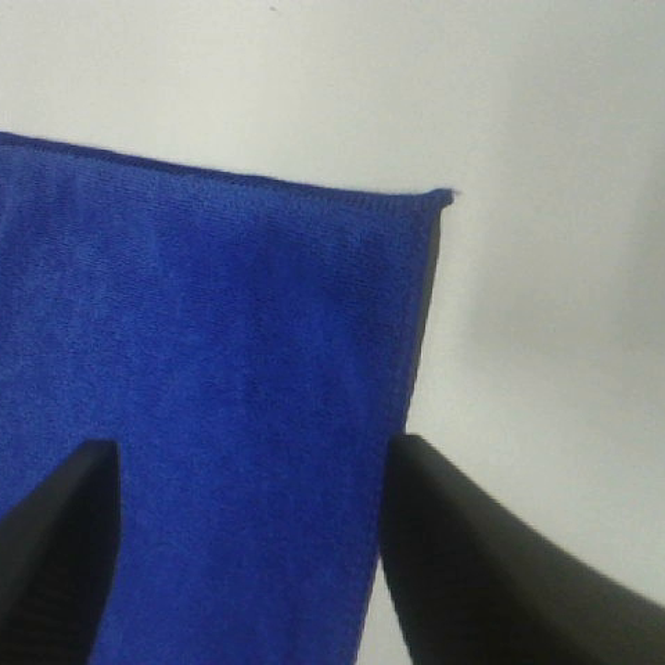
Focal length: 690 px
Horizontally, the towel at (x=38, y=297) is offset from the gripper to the left.
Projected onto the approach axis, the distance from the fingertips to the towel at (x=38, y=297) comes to 17.4 cm.
